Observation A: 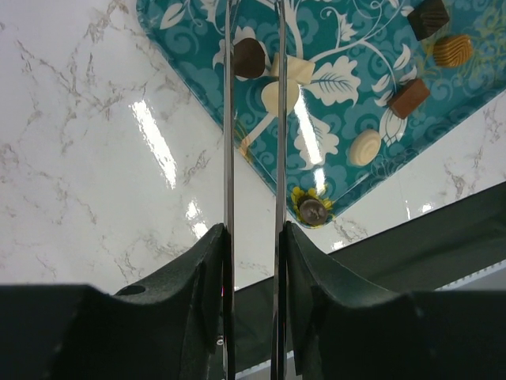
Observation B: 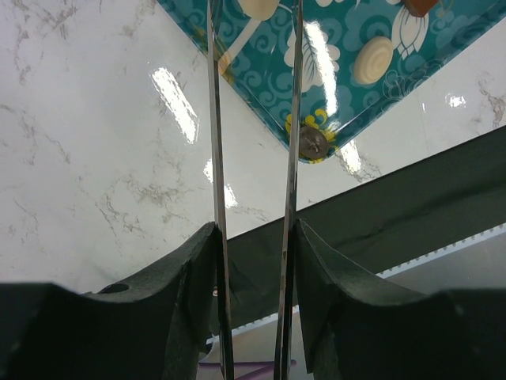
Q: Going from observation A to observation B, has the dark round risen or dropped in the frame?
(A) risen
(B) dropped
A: (B) dropped
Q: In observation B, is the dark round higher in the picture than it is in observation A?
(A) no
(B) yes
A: (A) no
